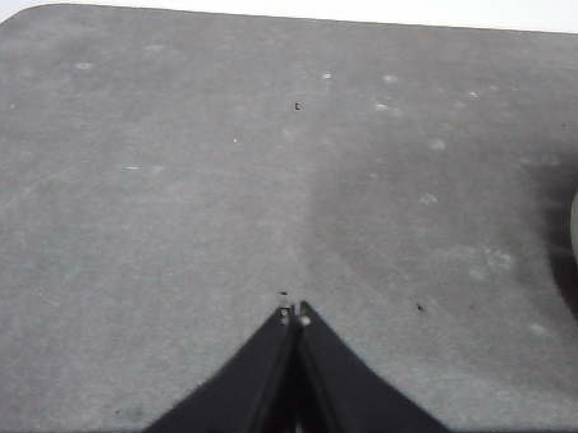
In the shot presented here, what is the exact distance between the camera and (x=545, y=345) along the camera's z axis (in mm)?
291

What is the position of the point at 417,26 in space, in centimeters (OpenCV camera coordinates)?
(16.4, -24.4, 73.8)

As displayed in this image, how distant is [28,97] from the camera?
510 millimetres

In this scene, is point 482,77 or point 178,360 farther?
point 482,77

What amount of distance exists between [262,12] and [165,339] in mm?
567

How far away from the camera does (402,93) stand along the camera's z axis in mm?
552

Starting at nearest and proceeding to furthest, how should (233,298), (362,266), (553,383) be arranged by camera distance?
(553,383) < (233,298) < (362,266)

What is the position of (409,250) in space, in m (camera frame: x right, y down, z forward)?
(0.073, 0.021, 0.350)

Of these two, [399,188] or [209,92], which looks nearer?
[399,188]

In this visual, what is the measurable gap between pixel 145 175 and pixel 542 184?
0.938 feet

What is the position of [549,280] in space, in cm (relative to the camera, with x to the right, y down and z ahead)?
(14.8, 3.6, 33.2)

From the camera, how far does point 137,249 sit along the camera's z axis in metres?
0.341

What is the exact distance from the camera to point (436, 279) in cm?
33.0

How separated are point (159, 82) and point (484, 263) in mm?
352

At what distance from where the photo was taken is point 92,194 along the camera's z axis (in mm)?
386

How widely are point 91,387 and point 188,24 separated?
54.5cm

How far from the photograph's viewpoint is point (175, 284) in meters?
0.318

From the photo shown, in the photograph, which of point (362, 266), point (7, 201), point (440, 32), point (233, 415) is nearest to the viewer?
point (233, 415)

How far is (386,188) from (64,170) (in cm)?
22.7

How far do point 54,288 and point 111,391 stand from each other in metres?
0.080

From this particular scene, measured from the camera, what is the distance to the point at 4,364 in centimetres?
26.8

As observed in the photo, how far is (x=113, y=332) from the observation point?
0.940 ft
